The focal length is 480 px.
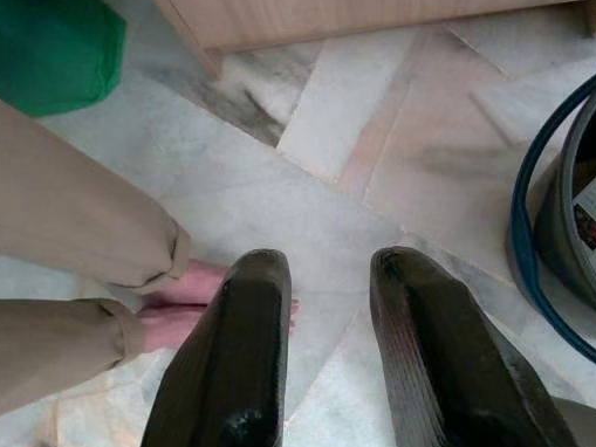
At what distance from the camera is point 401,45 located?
28.49 inches

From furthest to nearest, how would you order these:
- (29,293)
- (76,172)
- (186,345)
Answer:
(29,293), (76,172), (186,345)

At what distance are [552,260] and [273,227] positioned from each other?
380mm

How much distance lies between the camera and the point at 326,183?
707 mm

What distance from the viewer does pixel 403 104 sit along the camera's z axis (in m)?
0.71

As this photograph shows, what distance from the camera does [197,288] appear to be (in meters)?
0.63

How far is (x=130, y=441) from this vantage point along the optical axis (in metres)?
0.69

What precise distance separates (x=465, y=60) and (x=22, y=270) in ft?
2.54

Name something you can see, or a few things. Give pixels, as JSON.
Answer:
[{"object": "green bag", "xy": [22, 32]}, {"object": "bin", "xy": [550, 172]}]

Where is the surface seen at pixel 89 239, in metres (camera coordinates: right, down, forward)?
(-0.178, 0.014, 0.404)

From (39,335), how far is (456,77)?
629 mm

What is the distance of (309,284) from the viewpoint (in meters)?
0.68

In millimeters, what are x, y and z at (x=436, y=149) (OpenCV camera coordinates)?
(199, -107, 690)

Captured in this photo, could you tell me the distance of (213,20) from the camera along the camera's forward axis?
615mm

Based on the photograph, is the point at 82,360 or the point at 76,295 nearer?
the point at 82,360

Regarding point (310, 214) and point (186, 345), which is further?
point (310, 214)

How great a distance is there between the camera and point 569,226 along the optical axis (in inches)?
14.50

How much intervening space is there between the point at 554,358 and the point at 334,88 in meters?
0.48
